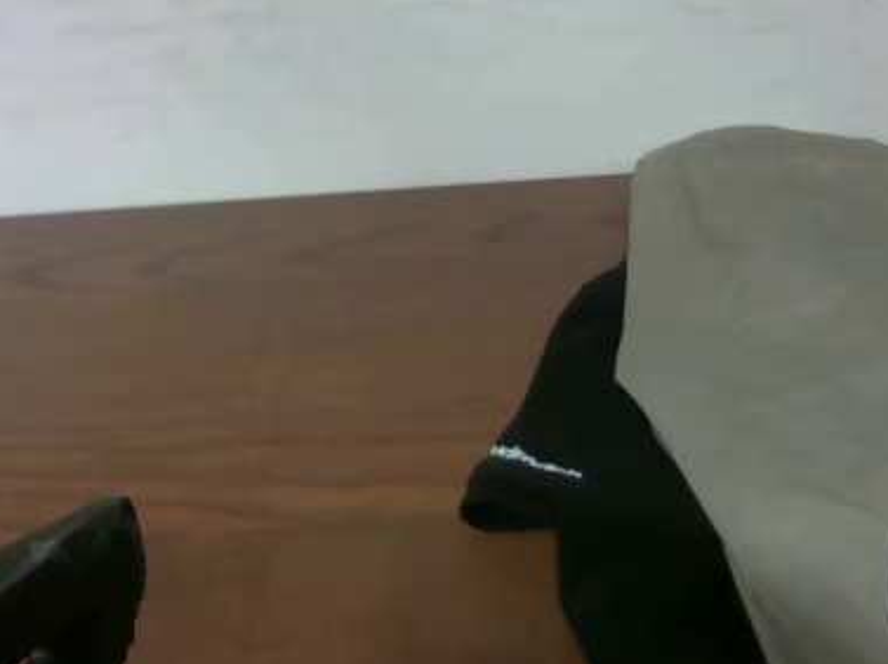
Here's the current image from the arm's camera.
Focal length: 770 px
- Determine if the end effector, advanced 0.34 metres along its pointing direction, would still be short of the black garment seen at column 620, row 488.
1) Yes
2) No
- 2) No
- Please report the left/right offset of the black garment seen at column 620, row 488 from the gripper.
1) left 0.039 metres
2) right 0.039 metres
- 2) right 0.039 metres
